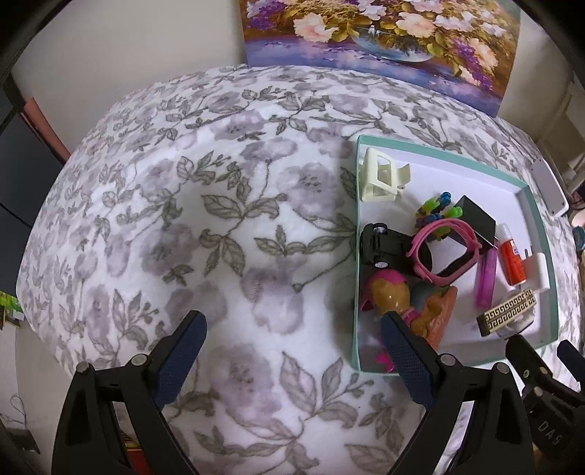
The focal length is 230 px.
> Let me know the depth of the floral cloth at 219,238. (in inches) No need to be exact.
8 in
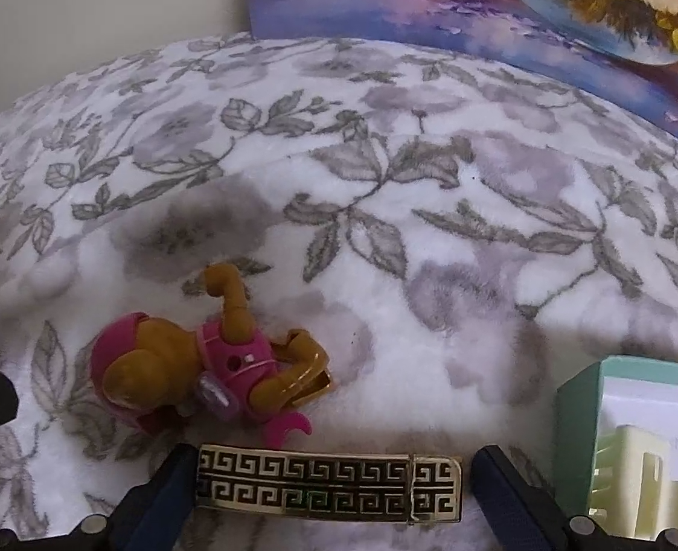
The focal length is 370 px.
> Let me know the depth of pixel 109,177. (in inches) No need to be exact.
8 in
